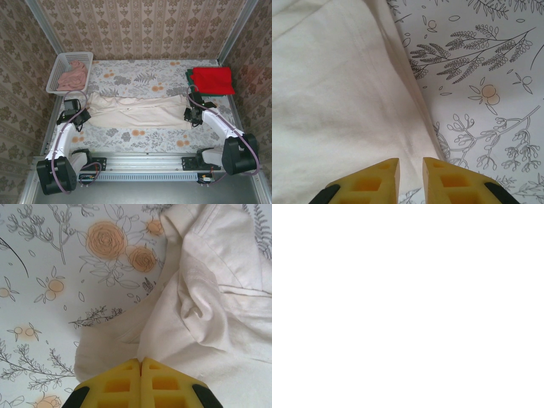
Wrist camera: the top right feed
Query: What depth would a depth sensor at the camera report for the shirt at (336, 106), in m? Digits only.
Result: 0.137
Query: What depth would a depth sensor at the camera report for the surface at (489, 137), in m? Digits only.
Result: 0.137
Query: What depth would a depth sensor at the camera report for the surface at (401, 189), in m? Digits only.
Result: 0.150
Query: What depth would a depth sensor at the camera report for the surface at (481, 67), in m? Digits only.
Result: 0.127
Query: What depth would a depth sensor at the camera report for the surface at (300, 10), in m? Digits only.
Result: 0.128
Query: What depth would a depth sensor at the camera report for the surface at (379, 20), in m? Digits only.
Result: 0.122
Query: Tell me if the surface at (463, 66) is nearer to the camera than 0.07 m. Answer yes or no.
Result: no
